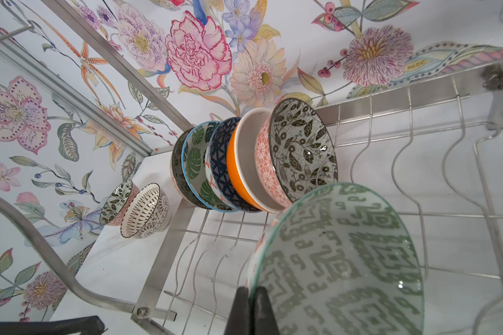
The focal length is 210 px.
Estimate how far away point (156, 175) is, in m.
0.607
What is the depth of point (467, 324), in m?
0.161
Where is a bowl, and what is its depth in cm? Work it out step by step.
Location: (241, 149)
Edges: (245, 114), (258, 208)
Apparent span = √((258 - 245)² + (208 - 114)²) = 95 px
Actual span ≈ 9.5 cm
Depth = focal length · actual span / apparent span = 210 · 9.5 / 95 = 21.0 cm
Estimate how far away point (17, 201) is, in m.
0.535
